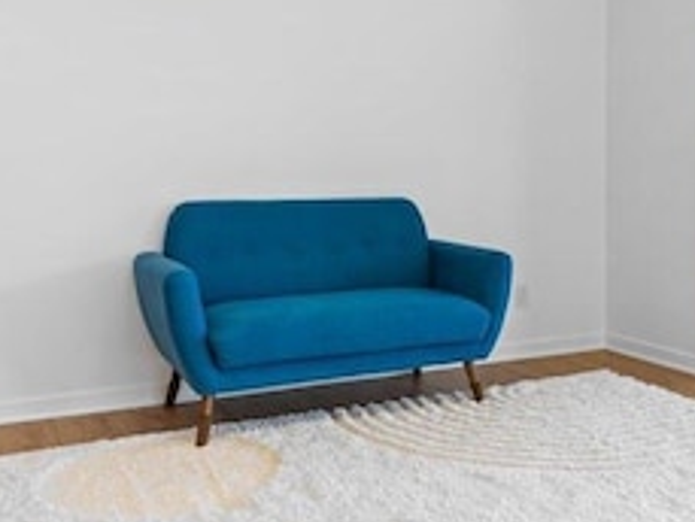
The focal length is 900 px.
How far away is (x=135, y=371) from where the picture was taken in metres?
4.22

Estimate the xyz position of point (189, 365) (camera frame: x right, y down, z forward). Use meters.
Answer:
(-0.55, 0.36, 3.47)

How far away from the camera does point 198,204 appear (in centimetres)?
410

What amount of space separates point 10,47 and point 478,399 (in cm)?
246

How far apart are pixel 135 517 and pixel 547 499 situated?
4.02 ft

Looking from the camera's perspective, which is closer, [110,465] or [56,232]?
[110,465]

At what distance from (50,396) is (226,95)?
148 centimetres

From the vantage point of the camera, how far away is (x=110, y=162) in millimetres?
4085

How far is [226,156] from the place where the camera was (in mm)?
4279

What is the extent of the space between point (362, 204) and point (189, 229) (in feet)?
2.72

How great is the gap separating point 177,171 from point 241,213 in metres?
0.35

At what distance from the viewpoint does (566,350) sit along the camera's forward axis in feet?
16.6

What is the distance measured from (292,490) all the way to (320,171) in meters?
1.84

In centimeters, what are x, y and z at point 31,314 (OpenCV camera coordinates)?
(-128, 19, 403)

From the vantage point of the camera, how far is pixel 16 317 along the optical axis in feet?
13.1

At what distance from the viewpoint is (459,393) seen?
4198 mm

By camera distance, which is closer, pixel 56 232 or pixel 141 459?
pixel 141 459

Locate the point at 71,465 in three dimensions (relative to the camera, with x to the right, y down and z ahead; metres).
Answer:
(-0.91, 0.68, 3.37)

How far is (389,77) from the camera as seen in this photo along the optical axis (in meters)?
4.56

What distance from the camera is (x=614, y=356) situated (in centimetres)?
495
